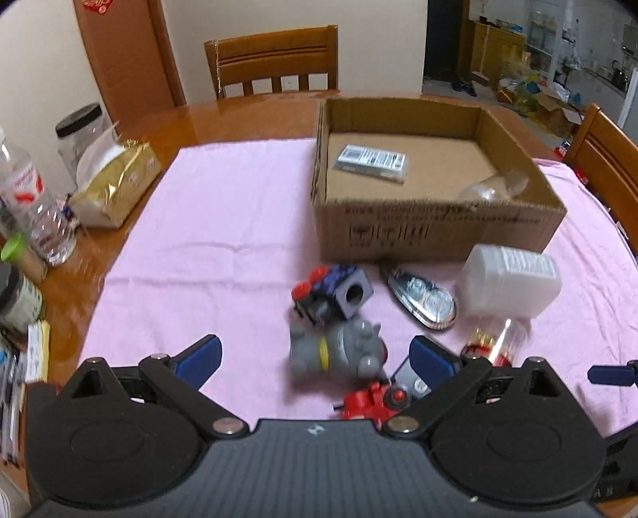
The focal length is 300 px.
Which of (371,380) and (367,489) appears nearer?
(367,489)

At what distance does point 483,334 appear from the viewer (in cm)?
18.4

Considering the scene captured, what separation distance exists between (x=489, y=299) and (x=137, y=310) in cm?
32.9

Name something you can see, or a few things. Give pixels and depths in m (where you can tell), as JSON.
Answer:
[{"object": "printed white label", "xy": [373, 161], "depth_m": 0.340}, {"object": "open brown cardboard box", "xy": [434, 235], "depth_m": 0.251}, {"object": "yellow band", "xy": [324, 354]}, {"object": "red toy vehicle", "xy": [370, 403], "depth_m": 0.184}]

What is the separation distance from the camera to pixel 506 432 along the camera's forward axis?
0.160 ft

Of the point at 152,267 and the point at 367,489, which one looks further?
the point at 152,267

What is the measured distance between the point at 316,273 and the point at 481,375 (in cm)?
18.1

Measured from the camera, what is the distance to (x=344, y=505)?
0.038 m

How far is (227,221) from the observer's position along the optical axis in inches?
13.21

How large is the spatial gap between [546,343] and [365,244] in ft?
0.678

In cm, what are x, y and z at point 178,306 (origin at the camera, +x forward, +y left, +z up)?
(26.9, 13.3, -3.7)

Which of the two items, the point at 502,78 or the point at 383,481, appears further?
the point at 502,78

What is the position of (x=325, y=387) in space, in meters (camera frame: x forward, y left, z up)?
(0.217, -0.008, -0.093)

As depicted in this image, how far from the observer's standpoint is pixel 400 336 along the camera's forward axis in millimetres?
240

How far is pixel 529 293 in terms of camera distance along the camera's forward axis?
0.199 metres

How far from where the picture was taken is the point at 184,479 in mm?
41

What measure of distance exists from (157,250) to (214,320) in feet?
0.424

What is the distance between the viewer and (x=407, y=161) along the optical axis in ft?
1.201
